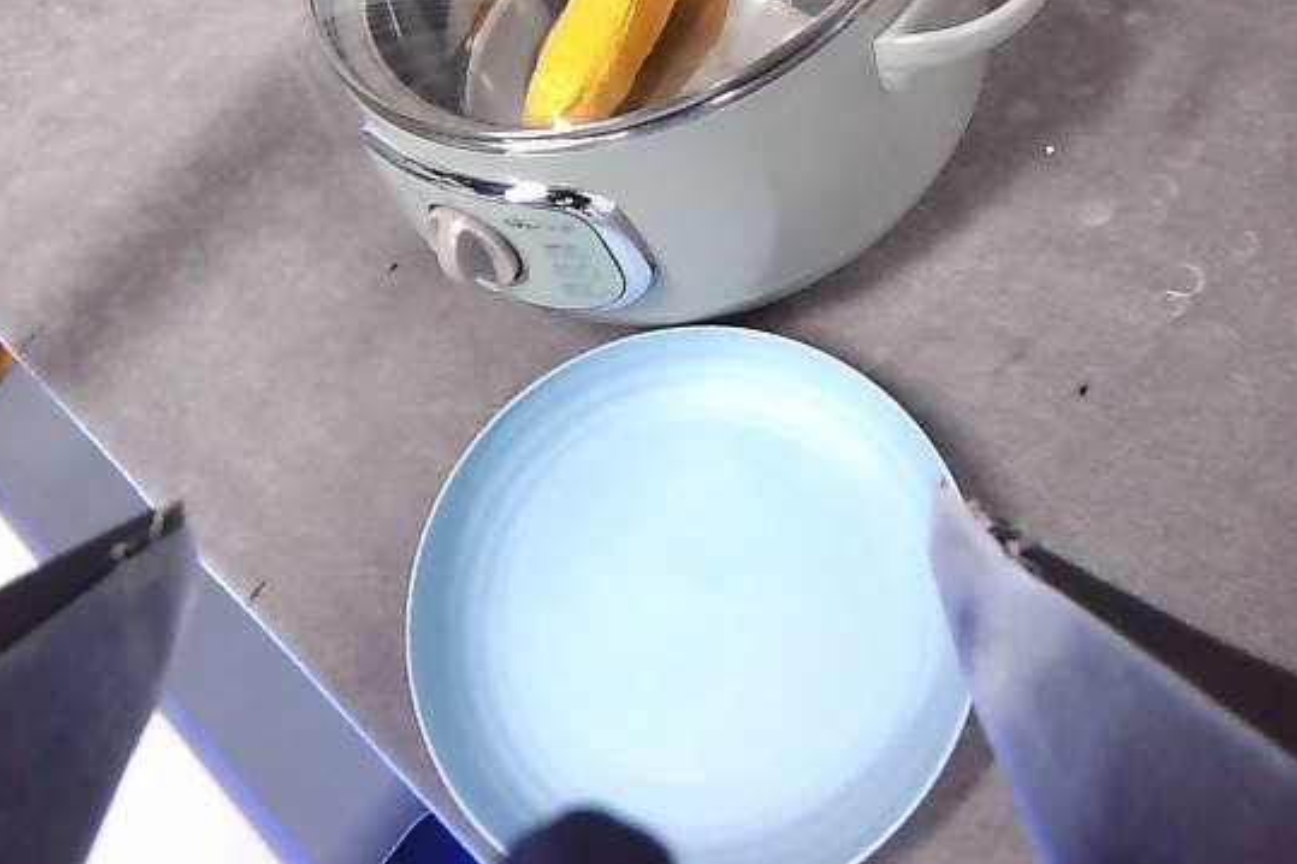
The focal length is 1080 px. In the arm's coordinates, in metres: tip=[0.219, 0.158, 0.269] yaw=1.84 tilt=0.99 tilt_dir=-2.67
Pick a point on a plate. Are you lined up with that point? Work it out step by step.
Plate: pixel (682, 602)
Where the gripper would land if lowered vertically: (797, 844)
Error right in the image ≈ -0.033 m
Error up in the image ≈ 0.080 m
Image right, in the arm's axes = (cos(yaw), sin(yaw)) = (cos(1.84), sin(1.84)) = (-0.266, 0.964)
Image up, in the arm's axes = (-sin(yaw), cos(yaw)) = (-0.964, -0.266)
Move = error right · image right + error up · image up = -0.033 · (-0.266, 0.964) + 0.080 · (-0.964, -0.266) = (-0.068, -0.053) m
Target = tip + move = (0.219, 0.158) + (-0.068, -0.053) = (0.151, 0.105) m
Distance to move = √((-0.068)² + (-0.053)²) = 0.086 m
Lined up (within 0.02 m)? 0.086 ≥ 0.02, so no
